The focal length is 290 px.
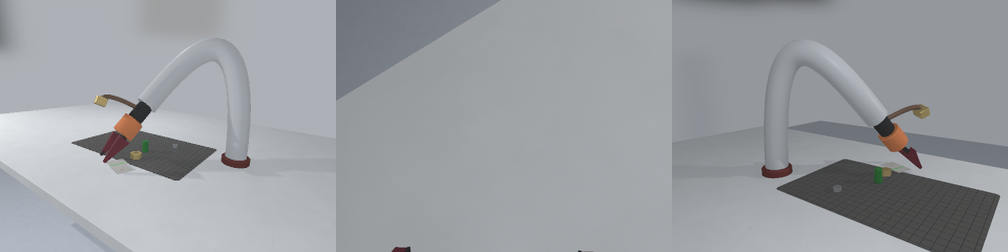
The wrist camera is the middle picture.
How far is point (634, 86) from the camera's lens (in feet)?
0.601

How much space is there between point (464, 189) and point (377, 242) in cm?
6.1

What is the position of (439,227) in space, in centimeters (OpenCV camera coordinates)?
(-3.8, 6.0, 17.1)

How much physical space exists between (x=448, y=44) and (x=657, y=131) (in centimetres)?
16.3

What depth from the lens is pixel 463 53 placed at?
221 millimetres

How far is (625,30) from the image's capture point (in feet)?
0.660

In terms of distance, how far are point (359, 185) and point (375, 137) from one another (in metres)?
0.035

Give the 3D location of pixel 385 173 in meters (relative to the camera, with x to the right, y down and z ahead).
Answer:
(-0.079, 0.032, 0.192)

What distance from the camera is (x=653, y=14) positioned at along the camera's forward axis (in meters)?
0.202

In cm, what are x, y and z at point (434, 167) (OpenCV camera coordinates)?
(-4.5, 2.7, 18.7)

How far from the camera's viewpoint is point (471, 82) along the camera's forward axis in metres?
0.208

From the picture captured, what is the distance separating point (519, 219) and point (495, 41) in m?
0.131

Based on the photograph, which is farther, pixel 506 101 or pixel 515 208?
pixel 506 101

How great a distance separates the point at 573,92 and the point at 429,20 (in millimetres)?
1536

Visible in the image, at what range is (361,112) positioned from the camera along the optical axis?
0.711ft

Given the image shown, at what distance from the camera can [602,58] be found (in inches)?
7.71

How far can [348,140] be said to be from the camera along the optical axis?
209mm

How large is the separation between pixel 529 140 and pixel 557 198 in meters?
0.039

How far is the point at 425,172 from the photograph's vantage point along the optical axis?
0.187 meters
